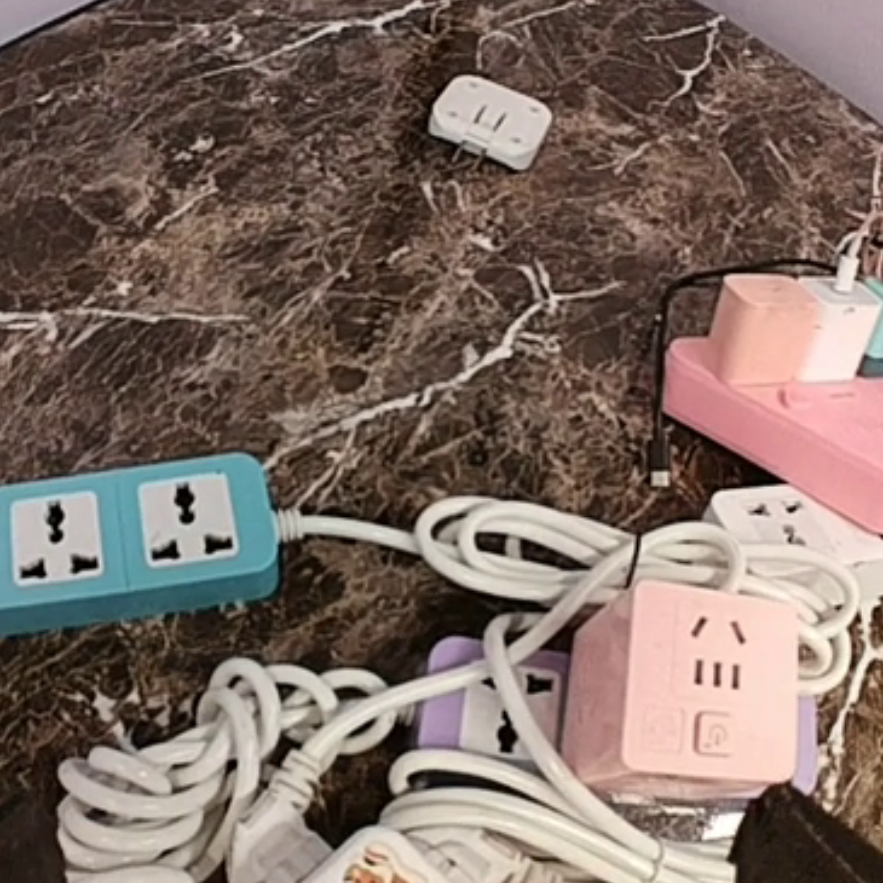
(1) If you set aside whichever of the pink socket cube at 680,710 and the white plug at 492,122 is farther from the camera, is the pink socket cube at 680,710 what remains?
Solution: yes
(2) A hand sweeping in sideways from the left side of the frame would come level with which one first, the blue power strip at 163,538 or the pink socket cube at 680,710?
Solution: the blue power strip
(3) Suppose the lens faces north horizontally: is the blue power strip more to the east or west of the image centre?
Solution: west
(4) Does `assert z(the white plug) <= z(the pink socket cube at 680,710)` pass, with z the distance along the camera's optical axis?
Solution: no
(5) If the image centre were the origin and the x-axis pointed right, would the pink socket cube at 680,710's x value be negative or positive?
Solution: positive
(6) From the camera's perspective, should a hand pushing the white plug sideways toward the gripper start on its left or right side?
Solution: right
